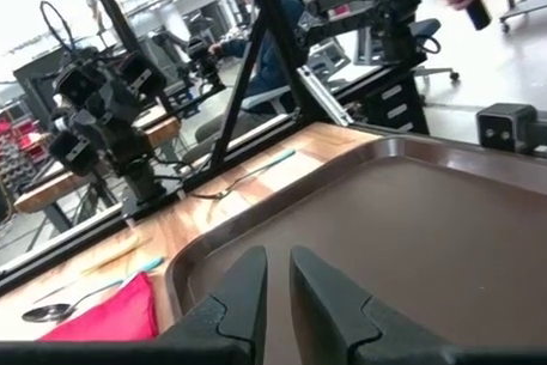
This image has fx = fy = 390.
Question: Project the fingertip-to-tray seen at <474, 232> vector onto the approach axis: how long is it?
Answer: Approximately 20.3 cm.

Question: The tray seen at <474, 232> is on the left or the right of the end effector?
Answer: Right.

